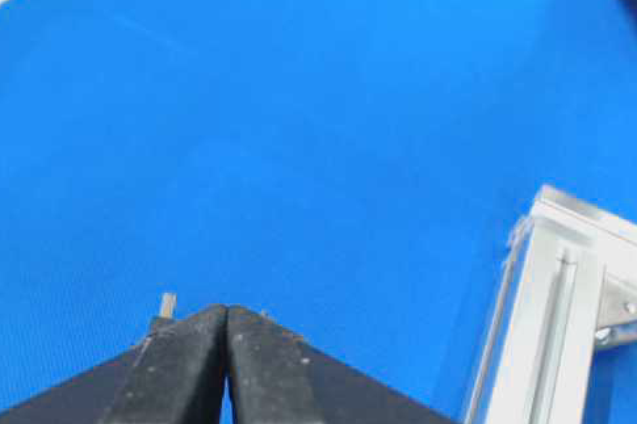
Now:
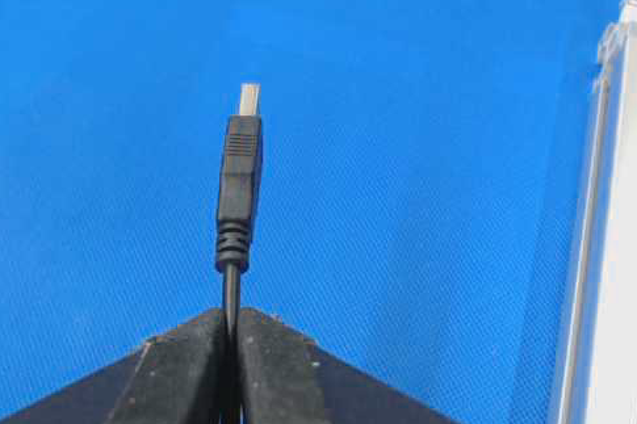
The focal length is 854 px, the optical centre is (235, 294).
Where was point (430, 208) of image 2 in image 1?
[347, 338]
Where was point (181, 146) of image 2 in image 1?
[138, 241]
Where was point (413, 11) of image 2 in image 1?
[360, 174]
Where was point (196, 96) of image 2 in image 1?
[160, 202]
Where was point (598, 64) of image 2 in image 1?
[507, 248]
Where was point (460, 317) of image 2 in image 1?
out of view
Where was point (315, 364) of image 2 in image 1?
on the gripper
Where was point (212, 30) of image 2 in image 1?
[184, 151]
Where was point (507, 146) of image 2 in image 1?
[422, 300]
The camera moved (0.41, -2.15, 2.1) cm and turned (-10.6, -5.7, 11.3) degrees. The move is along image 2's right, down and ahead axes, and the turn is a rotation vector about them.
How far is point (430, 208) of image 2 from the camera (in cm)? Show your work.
Same point in image 1: (347, 338)
Lens distortion: small
Corrected for the turn = (347, 338) rotated by (10.6, 5.7, -11.3) degrees = (427, 147)
Parallax in y = 147 - 208 = -61 px
Pixels from centre = 147 - 294 = -147 px
Depth = (focal length × move down - pixels from centre × move ahead) / parallax = (854 × (-2.15) - (-147) × 2.1) / (-61) = (-1836.1 - (-308.7)) / (-61) = -1527.4 / (-61) = 25.0 cm
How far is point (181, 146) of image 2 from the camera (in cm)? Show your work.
Same point in image 1: (138, 241)
Lens distortion: small
Corrected for the turn = (138, 241) rotated by (10.6, 5.7, -11.3) degrees = (197, 93)
Parallax in y = 93 - 146 = -53 px
Pixels from centre = 93 - 294 = -201 px
Depth = (focal length × move down - pixels from centre × move ahead) / parallax = (854 × (-2.15) - (-201) × 2.1) / (-53) = (-1836.1 - (-422.1)) / (-53) = -1414 / (-53) = 26.7 cm
